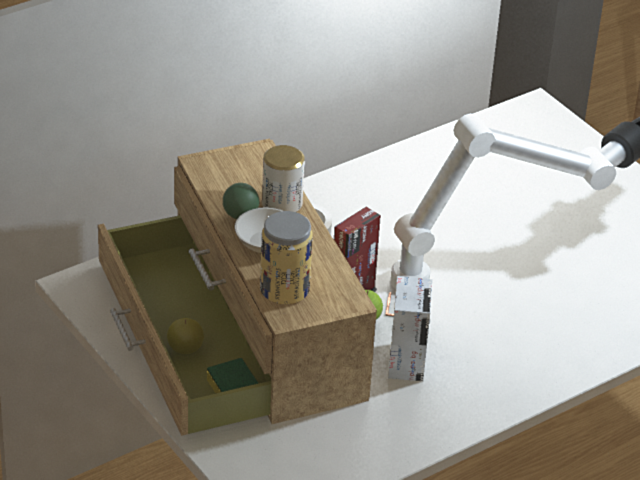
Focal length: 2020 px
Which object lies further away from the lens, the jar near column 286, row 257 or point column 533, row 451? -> Point column 533, row 451 is further.
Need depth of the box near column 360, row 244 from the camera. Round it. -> 12 ft or so.
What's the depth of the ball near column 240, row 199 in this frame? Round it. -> 12 ft, roughly.
